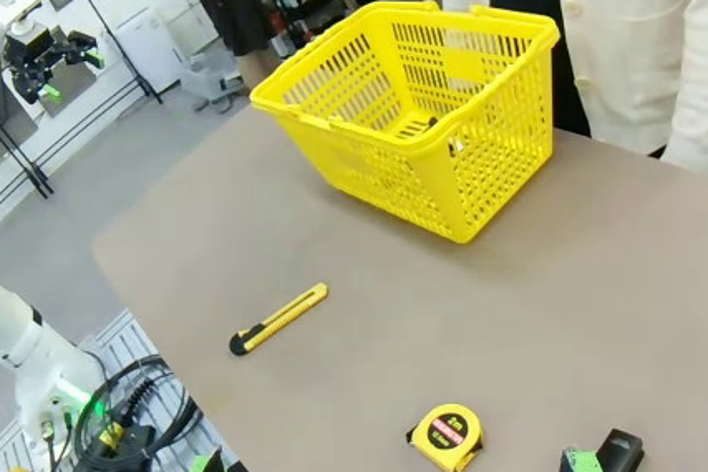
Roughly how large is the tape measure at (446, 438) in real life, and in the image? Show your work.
True size ≈ 5.8 cm
Endpoints: (430, 458), (470, 409)
Size in the image = √((470 - 430)² + (458 - 409)²) = 63 px
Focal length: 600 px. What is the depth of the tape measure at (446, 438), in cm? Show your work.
Depth = focal length · true size / size in the image = 600 · 5.8 / 63 = 55.2 cm
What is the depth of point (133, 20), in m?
3.918
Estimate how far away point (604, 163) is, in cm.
71.5
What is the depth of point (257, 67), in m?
2.542
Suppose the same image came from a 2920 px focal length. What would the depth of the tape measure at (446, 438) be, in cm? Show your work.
Depth = focal length · true size / size in the image = 2920 · 5.8 / 63 = 268.8 cm
